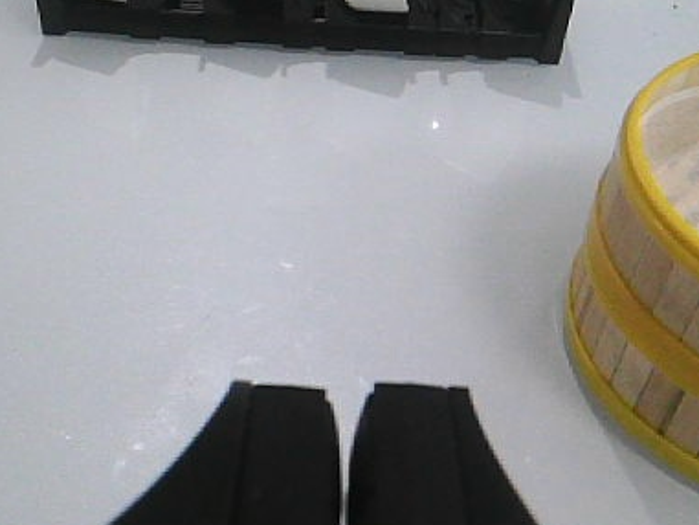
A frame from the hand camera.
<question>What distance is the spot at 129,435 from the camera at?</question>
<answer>0.447 m from the camera.</answer>
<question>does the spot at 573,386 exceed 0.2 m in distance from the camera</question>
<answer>Yep.</answer>
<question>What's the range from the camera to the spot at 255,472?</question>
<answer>Maybe 0.095 m.</answer>
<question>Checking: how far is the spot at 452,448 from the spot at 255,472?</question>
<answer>My estimate is 0.023 m.</answer>
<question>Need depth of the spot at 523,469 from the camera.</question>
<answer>Roughly 0.447 m from the viewpoint.</answer>
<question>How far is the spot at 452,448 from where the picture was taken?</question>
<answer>Roughly 0.102 m from the viewpoint.</answer>
